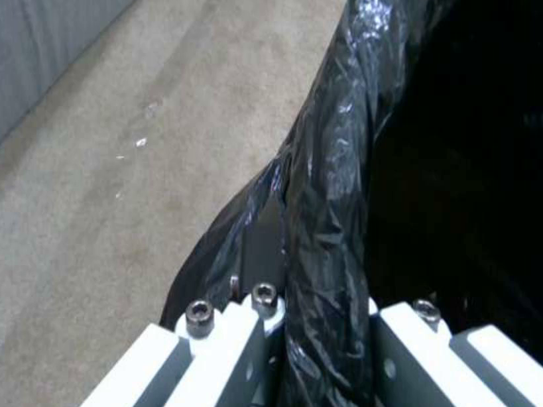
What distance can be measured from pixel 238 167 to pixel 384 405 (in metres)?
0.54

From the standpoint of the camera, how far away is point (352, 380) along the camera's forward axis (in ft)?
0.27

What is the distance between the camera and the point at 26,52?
1.659 feet

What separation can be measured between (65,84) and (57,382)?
42.7 cm

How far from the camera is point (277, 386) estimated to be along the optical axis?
93mm

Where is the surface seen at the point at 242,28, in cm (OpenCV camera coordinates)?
(-7.5, -33.5, 83.9)

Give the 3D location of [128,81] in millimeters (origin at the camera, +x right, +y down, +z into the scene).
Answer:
(-292, -187, 655)

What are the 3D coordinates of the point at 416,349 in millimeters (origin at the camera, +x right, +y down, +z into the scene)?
(33, 25, 74)

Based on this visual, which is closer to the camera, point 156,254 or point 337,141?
point 337,141

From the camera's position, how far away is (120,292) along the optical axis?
1.475ft

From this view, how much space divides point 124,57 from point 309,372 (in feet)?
2.41

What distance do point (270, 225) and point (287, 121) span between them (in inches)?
23.97

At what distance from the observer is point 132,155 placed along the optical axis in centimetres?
56.9

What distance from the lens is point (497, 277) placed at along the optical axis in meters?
0.23

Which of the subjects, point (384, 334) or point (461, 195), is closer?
point (384, 334)

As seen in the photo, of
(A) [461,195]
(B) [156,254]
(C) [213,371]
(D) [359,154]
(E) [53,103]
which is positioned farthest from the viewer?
(E) [53,103]

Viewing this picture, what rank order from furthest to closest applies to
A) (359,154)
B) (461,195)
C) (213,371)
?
(461,195), (359,154), (213,371)

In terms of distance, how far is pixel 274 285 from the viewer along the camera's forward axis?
0.10 metres

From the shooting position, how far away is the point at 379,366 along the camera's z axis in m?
0.09

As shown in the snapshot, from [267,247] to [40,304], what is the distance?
1.457 ft

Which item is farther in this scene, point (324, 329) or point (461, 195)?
point (461, 195)

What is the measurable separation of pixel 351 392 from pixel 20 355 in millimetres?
458

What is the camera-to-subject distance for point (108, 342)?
1.359ft
